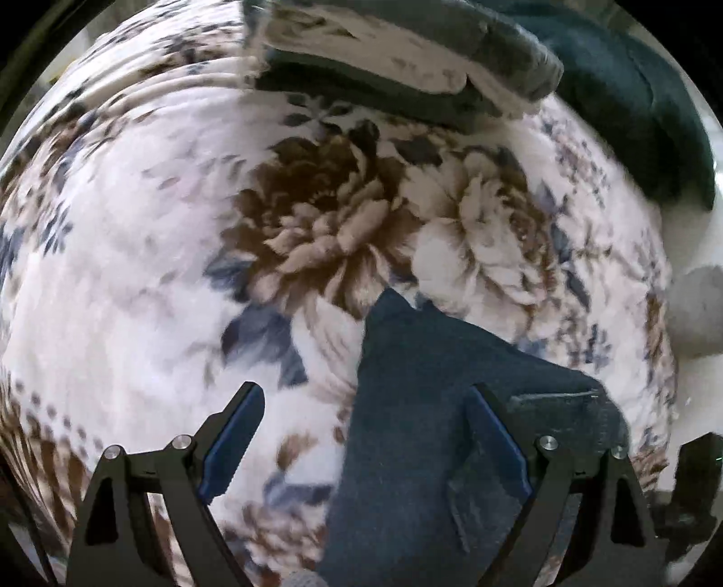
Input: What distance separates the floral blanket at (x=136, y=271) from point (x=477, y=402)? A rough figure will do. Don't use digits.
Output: two hundred fourteen millimetres
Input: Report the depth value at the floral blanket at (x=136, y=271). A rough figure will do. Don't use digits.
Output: one hundred thirty-seven millimetres
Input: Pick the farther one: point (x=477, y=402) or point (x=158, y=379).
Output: point (x=158, y=379)
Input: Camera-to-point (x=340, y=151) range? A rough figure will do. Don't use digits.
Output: one hundred ninety-five millimetres
